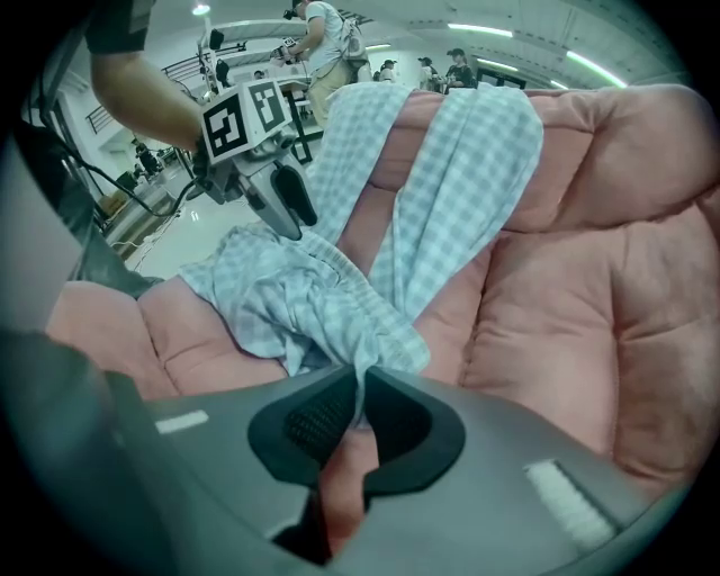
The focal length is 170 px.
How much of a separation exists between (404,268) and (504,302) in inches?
4.57

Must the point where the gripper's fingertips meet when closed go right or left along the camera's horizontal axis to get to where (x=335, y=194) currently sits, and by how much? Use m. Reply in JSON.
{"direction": "left", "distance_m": 0.035}

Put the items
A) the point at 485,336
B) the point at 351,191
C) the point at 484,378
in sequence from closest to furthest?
the point at 484,378 < the point at 485,336 < the point at 351,191

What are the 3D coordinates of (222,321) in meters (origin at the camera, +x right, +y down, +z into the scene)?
(-0.152, 0.042, 0.149)

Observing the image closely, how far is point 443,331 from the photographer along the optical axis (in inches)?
6.89

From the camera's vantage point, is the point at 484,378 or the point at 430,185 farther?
the point at 430,185

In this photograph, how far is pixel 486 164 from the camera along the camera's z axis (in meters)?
0.143

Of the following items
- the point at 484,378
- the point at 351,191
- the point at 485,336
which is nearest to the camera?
the point at 484,378

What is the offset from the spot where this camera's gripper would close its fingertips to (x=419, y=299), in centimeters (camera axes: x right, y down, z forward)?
(6.5, -3.5, 6.9)

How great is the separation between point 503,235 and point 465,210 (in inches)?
3.14

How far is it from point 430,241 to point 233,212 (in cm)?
147.9

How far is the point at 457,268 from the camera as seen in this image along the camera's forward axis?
17.5 cm

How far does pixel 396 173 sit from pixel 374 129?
0.232ft

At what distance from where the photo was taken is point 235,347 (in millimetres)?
141

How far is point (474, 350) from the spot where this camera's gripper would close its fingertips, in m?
0.120

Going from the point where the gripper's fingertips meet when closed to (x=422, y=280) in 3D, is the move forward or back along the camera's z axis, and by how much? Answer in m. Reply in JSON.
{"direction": "forward", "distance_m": 0.070}

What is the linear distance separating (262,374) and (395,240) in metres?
0.200

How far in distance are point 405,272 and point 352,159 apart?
0.586ft

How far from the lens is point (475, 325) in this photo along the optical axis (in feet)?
0.537

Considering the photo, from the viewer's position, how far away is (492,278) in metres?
0.175

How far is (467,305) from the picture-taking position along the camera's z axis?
0.179m

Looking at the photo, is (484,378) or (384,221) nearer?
(484,378)

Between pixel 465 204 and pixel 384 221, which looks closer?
pixel 465 204

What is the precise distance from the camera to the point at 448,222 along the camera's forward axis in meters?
0.168

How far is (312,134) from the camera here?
195.4cm

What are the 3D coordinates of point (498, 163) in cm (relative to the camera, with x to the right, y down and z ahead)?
(15.1, -13.3, 13.6)

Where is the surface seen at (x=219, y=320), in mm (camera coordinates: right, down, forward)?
(-155, 40, 148)
